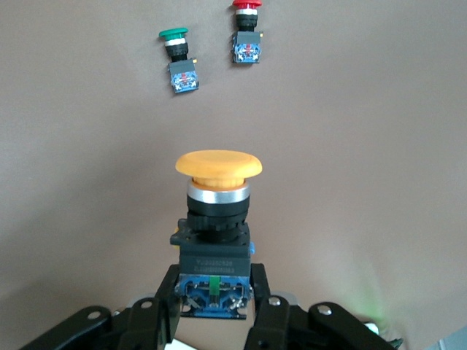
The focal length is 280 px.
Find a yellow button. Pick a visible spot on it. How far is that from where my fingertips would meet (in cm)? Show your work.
Where the fingertips would meet: pixel (216, 278), depth ≈ 16.4 cm
Yellow button: pixel (216, 169), depth ≈ 12.6 cm
Forward = object depth - fingertip depth = 12.6 - 16.4 = -3.8 cm
Right of the fingertips ≈ 0.2 cm
Down from the fingertips ≈ -6.3 cm
Total distance = √(forward² + right² + down²) = √((-3.8)² + 0.2² + (-6.3)²) = 7.4 cm
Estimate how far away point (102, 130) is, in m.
0.40
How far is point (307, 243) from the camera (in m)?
0.54
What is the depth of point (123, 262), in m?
0.47
